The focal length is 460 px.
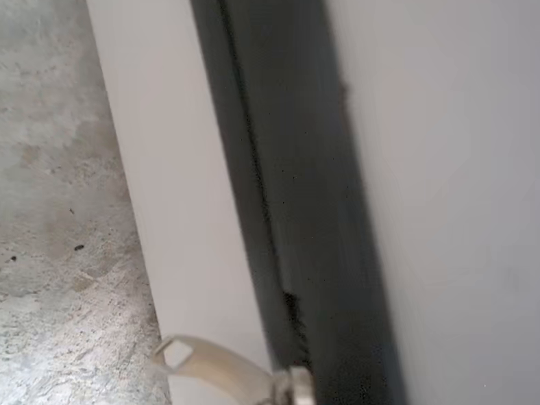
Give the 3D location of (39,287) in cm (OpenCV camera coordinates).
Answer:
(-8.5, 2.9, 15.6)

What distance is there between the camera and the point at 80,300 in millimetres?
165

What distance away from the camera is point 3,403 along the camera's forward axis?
14.4 centimetres

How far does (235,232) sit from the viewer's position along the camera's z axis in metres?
0.096

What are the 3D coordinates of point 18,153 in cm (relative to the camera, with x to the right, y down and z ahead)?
(-9.3, -1.7, 15.6)

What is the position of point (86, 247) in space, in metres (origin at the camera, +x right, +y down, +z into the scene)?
(-0.072, 0.017, 0.169)

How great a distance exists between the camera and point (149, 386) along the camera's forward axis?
7.08 inches

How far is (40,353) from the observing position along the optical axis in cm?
15.4

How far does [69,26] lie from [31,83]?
2.8cm

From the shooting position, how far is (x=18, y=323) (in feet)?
0.493

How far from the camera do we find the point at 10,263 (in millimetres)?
150

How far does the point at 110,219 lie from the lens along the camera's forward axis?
0.177 meters

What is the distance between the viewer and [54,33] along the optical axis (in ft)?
0.556

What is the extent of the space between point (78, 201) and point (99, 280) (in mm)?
30
